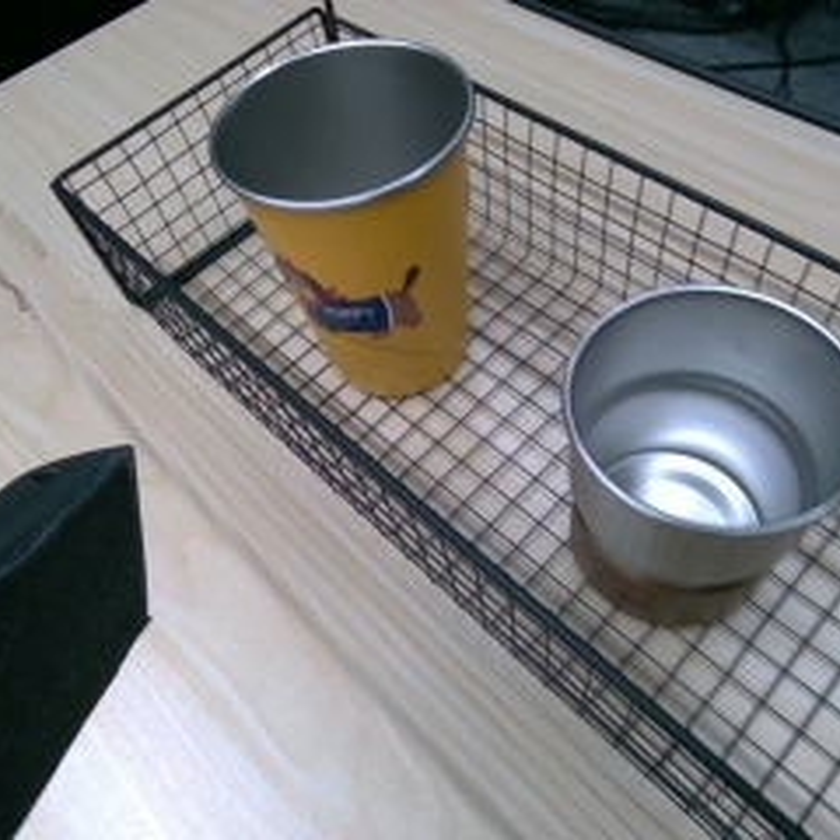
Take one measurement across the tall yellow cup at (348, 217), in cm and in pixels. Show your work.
True size ≈ 7.0 cm
Opposite edges: (251, 214), (468, 221)
Size in the image = √((468 - 251)² + (221 - 214)²) = 217 px
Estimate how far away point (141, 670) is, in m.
0.266
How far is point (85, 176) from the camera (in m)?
0.422
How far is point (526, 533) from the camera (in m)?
0.274
